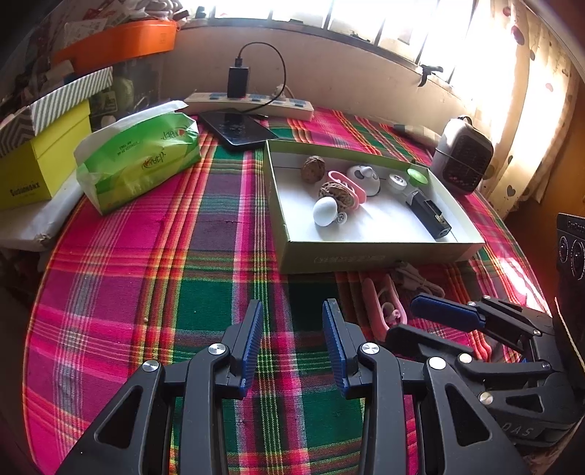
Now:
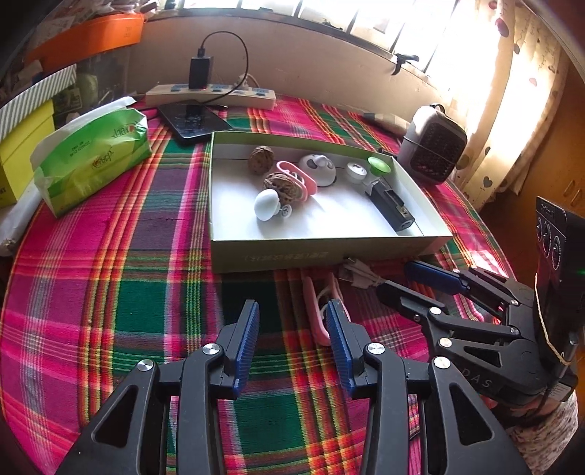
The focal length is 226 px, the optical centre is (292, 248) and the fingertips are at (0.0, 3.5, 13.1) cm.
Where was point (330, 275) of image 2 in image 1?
[387, 276]
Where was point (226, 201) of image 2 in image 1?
[284, 207]
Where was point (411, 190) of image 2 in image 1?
[446, 200]
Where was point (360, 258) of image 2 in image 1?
[409, 262]
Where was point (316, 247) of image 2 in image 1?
[374, 251]
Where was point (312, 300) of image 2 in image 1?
[374, 299]
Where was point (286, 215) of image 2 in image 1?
[341, 222]
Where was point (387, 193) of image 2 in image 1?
[426, 203]
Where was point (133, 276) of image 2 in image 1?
[195, 275]
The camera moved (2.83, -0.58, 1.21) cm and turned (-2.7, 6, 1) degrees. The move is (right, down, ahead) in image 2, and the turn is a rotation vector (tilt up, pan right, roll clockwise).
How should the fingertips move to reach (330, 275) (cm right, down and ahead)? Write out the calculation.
Same point in image 1: (387, 276)
Lens distortion: too large to triangulate
Depth: about 15.7 cm
Right of the camera = (x - centre x) * depth / focal length = (330 - 292) * 15.7 / 226 = 2.6 cm
Down from the camera = (y - centre y) * depth / focal length = (275 - 248) * 15.7 / 226 = 1.9 cm
Offset = (right, down, depth) - fingertips = (2.6, 1.9, 15.7) - (0.0, 3.5, 13.1) = (2.6, -1.6, 2.6) cm
Is that point where the fingertips would close? no
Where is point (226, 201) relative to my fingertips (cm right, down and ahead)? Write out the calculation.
Same point in image 1: (284, 207)
Lens distortion: too large to triangulate
Depth: about 18.8 cm
Right of the camera: about -5.7 cm
Down from the camera: about -4.1 cm
Offset = (right, down, depth) - fingertips = (-5.7, -4.1, 18.8) - (0.0, 3.5, 13.1) = (-5.7, -7.6, 5.7) cm
Is that point where the fingertips would close? no
